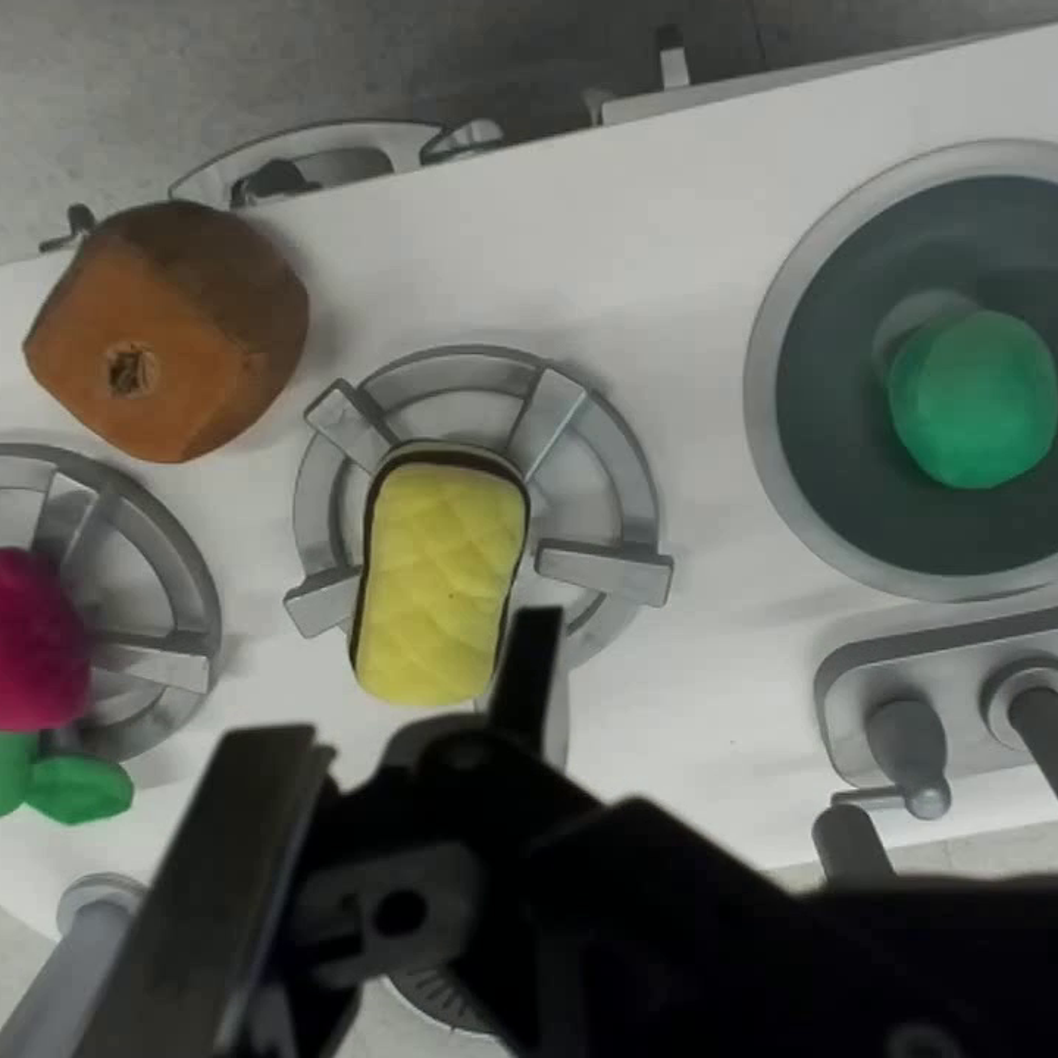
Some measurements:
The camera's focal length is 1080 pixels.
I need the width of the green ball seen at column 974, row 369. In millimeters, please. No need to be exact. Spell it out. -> fifty-seven millimetres
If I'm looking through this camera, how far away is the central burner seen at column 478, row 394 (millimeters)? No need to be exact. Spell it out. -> three hundred seventy-one millimetres
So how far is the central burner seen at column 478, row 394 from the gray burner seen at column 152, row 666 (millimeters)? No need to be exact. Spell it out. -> one hundred fifty-five millimetres
